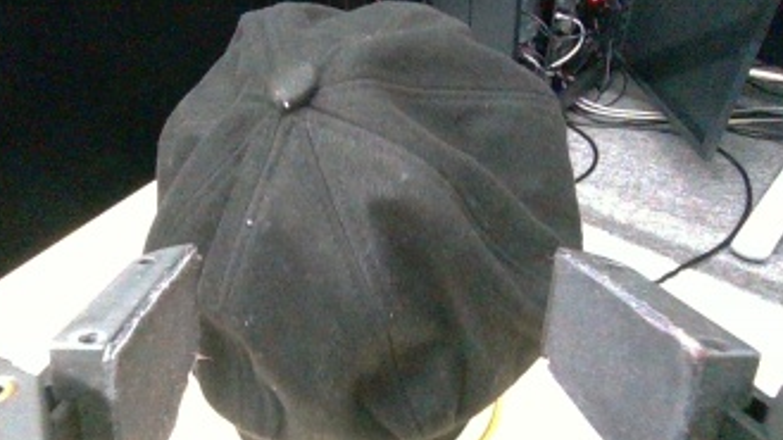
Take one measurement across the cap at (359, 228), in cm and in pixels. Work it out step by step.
True size ≈ 20.1 cm
Endpoints: (222, 415), (489, 51)
Size in pixels = √((489 - 222)² + (415 - 51)²) = 451 px
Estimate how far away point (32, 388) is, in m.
0.064
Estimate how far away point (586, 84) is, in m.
1.577
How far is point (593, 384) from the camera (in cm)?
8.7
